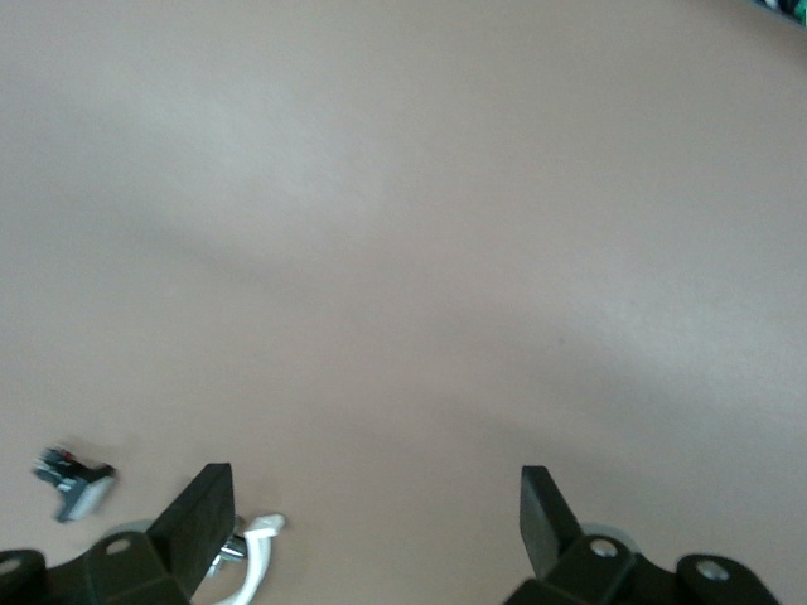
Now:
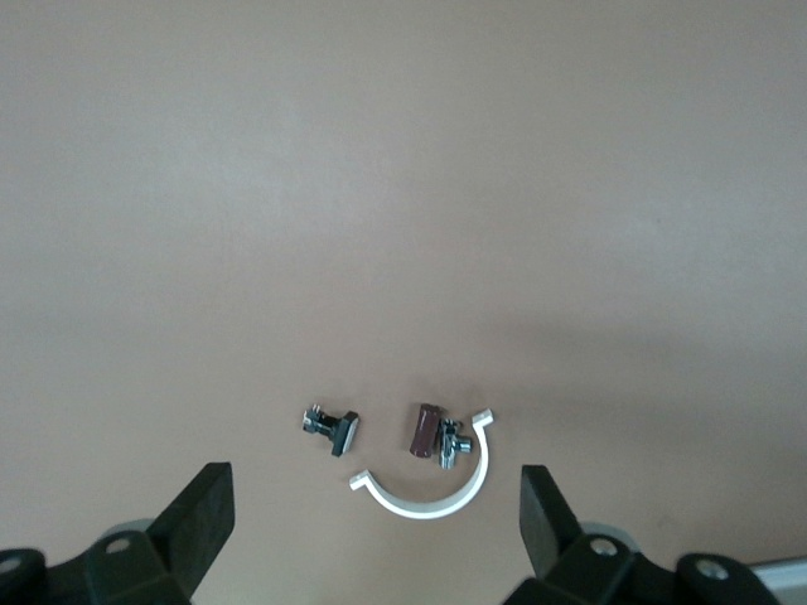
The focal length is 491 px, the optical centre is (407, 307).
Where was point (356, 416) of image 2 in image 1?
[111, 473]
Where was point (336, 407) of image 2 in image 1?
[89, 454]
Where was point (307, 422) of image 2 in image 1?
[41, 466]
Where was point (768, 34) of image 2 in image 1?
[767, 141]
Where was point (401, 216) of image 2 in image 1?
[231, 235]
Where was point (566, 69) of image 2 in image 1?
[496, 106]
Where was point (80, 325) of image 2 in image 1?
out of view
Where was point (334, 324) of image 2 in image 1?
[112, 349]
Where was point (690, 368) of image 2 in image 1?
hidden
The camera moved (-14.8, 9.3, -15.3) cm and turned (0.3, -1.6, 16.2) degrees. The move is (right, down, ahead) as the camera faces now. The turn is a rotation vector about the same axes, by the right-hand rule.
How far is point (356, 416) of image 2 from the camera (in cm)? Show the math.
Match in image 1: (111, 473)
Lens distortion: small
With the camera's turn undone = (111, 473) rotated by (-0.3, 1.6, -16.2) degrees = (186, 547)
Parallax in x = 186 - 356 = -170 px
Pixels from centre = 186 - 407 = -221 px
Depth = (focal length * move right - pixels from centre * move ahead) / parallax = (491 * (-14.8) - (-221) * (-15.3)) / (-170) = (-7266.8 - 3381.3) / (-170) = -10648.1 / (-170) = 62.6 cm
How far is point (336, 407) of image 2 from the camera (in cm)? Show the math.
Match in image 1: (89, 454)
Lens distortion: small
With the camera's turn undone = (89, 454) rotated by (-0.3, 1.6, -16.2) degrees = (160, 534)
Parallax in x = 160 - 336 = -176 px
Pixels from centre = 160 - 407 = -247 px
Depth = (focal length * move right - pixels from centre * move ahead) / parallax = (491 * (-14.8) - (-247) * (-15.3)) / (-176) = (-7266.8 - 3779.1) / (-176) = -11045.9 / (-176) = 62.8 cm
